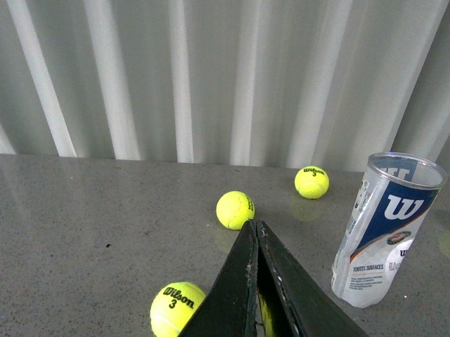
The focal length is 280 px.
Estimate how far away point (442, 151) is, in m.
0.694
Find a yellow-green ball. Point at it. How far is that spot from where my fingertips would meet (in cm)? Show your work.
Where the fingertips would meet: pixel (249, 231), depth ~ 10.2 cm
Yellow-green ball: pixel (311, 182), depth ~ 56.6 cm
Forward = object depth - fingertip depth = 56.6 - 10.2 = 46.4 cm
Right of the fingertips ~ 16.7 cm
Down from the fingertips ~ -0.2 cm
Total distance = sqrt(forward**2 + right**2 + down**2) = sqrt(46.4**2 + 16.7**2 + (-0.2)**2) = 49.3 cm
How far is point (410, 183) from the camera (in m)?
0.268
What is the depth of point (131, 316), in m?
0.350
